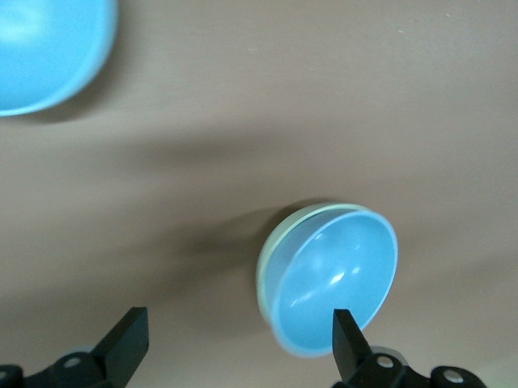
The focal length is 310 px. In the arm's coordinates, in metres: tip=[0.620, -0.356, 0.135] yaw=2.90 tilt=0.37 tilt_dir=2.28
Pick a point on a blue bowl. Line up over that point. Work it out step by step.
Blue bowl: at (335, 262)
Going straight down, the gripper lands at: (205, 224)
Offset right in the image ≈ 0.126 m
Offset up in the image ≈ -0.051 m
Image right, in the arm's axes = (cos(yaw), sin(yaw)) = (cos(2.90), sin(2.90)) = (-0.971, 0.239)
Image up, in the arm's axes = (-sin(yaw), cos(yaw)) = (-0.239, -0.971)
Move = offset right × image right + offset up × image up = 0.126 × (-0.971, 0.239) + (-0.051) × (-0.239, -0.971) = (-0.110, 0.080) m
Target = tip + move = (0.620, -0.356) + (-0.110, 0.080) = (0.510, -0.276) m
Distance to move = √((-0.110)² + 0.080²) = 0.136 m
Already lined up (within 0.02 m)? 0.136 ≥ 0.02, so no
